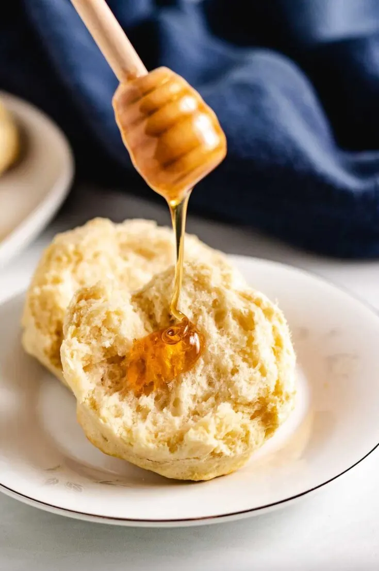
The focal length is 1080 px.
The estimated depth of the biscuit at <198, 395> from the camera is 12.3 inches.
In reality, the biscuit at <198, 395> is 2.6 inches wide.
